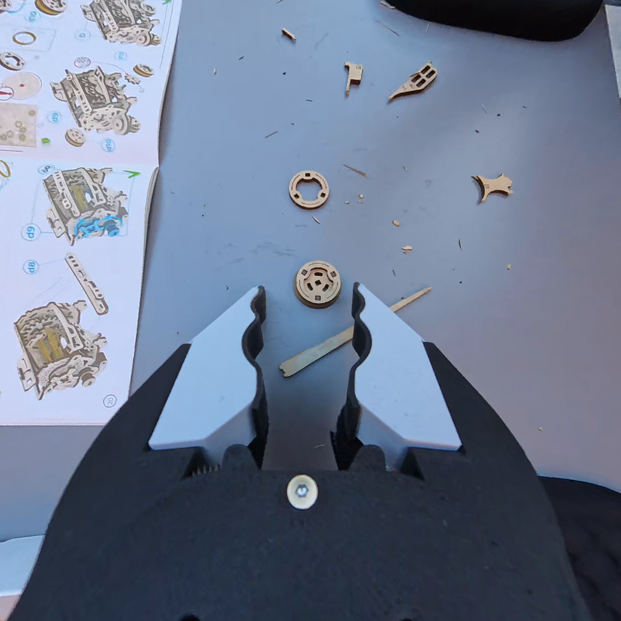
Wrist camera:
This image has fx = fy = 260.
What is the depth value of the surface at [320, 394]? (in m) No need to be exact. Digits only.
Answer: 0.15
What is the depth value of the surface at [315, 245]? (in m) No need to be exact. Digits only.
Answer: 0.16
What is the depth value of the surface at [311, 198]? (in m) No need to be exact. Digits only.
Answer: 0.17
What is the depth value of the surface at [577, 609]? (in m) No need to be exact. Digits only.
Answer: 0.04
